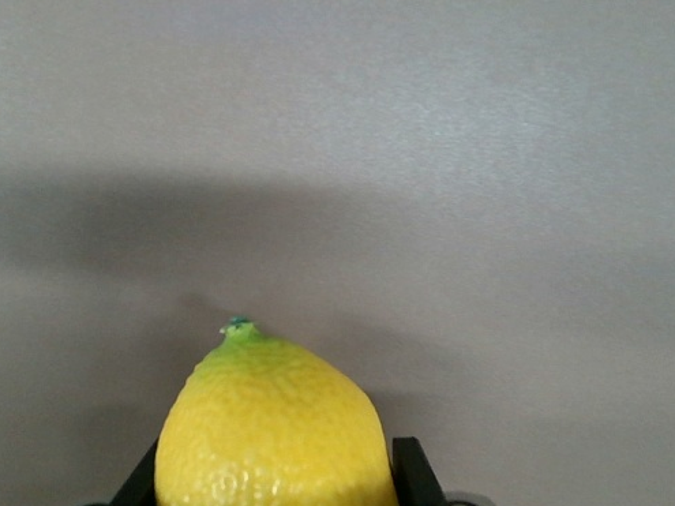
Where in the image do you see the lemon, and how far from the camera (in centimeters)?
(273, 438), 10.8 centimeters

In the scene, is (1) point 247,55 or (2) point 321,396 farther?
(1) point 247,55

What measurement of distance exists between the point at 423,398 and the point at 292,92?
113mm

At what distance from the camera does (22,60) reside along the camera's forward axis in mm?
164

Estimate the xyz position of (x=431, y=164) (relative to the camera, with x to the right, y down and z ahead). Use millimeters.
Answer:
(31, -29, 173)

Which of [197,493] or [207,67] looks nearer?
[197,493]

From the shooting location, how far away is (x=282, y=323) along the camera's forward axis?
0.179m

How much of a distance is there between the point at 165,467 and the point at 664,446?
175 millimetres

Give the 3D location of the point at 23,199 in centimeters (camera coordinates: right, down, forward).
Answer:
(-10.3, -1.8, 17.0)

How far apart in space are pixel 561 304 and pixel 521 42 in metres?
0.087

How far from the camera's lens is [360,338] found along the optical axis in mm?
181

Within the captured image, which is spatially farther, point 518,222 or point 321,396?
point 518,222

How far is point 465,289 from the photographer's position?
0.590 feet

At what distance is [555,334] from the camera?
0.601ft

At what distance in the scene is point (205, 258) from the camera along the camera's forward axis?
0.575 ft

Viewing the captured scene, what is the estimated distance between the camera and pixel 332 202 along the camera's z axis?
0.174 metres

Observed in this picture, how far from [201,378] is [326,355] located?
6.3 centimetres

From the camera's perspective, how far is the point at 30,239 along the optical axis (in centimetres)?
17.2
